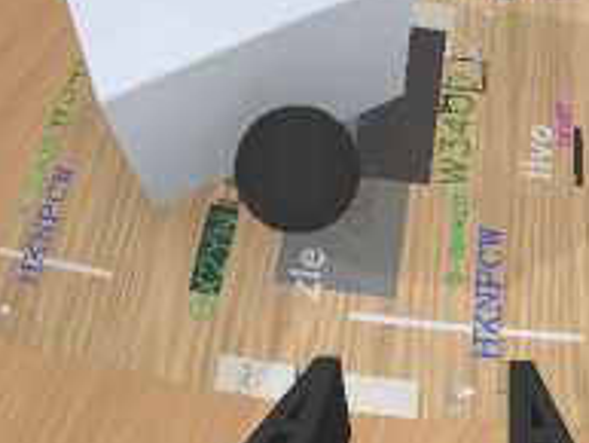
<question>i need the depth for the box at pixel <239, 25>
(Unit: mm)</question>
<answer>199</answer>
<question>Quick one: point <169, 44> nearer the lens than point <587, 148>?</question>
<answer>yes</answer>
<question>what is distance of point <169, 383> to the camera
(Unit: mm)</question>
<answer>221</answer>
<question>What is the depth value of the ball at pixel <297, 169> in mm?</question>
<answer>205</answer>
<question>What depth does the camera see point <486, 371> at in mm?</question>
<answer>211</answer>
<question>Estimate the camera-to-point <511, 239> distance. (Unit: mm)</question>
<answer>231</answer>
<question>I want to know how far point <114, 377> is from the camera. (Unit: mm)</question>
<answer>223</answer>
